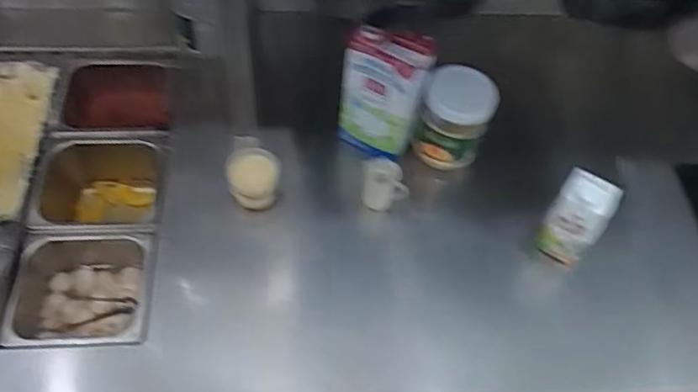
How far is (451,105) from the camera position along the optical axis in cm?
80.7

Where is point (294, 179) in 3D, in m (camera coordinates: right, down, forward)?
(-0.078, -0.024, 0.908)

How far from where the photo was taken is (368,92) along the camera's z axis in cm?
82.8

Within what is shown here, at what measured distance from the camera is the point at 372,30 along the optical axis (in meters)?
0.752

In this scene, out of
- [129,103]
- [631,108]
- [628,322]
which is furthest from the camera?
[129,103]

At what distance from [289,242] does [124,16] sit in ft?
1.546

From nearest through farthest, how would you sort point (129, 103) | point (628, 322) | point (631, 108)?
point (628, 322), point (631, 108), point (129, 103)

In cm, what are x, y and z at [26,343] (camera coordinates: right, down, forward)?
(-38.0, 17.4, 74.1)

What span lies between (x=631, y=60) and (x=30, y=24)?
3.028 feet

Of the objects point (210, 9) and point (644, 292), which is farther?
point (210, 9)

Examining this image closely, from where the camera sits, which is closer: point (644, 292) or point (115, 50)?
point (644, 292)

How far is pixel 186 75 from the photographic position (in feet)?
3.256

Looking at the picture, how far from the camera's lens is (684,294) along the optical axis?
0.828 m

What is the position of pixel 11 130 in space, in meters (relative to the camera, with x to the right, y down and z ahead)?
(-0.556, -0.107, 1.035)

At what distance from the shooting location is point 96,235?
0.832m

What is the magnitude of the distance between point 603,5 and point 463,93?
0.764 feet

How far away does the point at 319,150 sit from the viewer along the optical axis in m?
0.923

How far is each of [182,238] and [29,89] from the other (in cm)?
39.0

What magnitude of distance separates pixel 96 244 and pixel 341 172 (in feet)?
1.161

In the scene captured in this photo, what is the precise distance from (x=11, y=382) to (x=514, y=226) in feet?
2.137

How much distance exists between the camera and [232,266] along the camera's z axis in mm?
874

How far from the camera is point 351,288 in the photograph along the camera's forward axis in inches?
33.79
